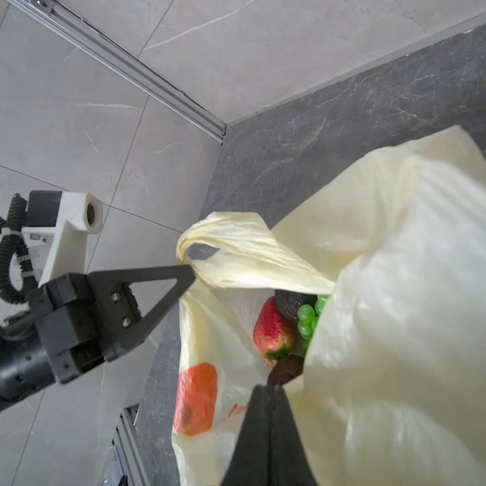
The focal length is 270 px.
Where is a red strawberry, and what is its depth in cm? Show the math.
Position in the image: (273, 333)
Edge pixels: (260, 314), (286, 354)
Size in pixels = √((286 − 260)² + (354 − 314)²) = 48 px
Real size ≈ 5.6 cm
Depth = focal length × real size ÷ size in pixels = 270 × 5.6 ÷ 48 = 31.5 cm
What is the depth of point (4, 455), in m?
0.557
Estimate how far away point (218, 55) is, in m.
0.503
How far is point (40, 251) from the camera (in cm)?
22.2
